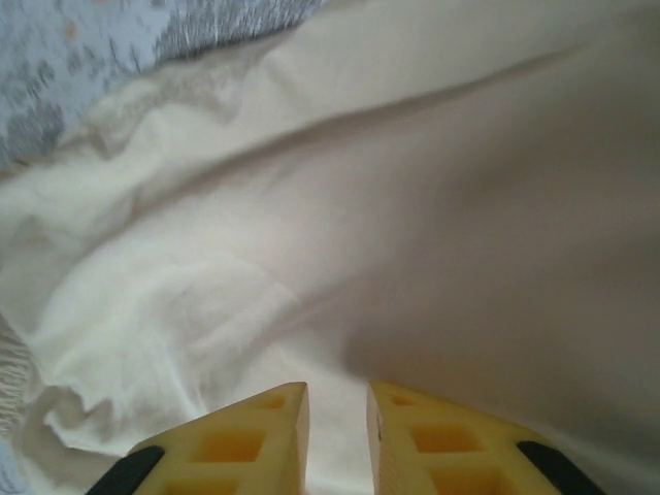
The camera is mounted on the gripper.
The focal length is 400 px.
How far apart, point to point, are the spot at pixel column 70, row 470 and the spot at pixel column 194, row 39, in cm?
23.0 cm.
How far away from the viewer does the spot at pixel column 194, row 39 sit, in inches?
8.3 in.
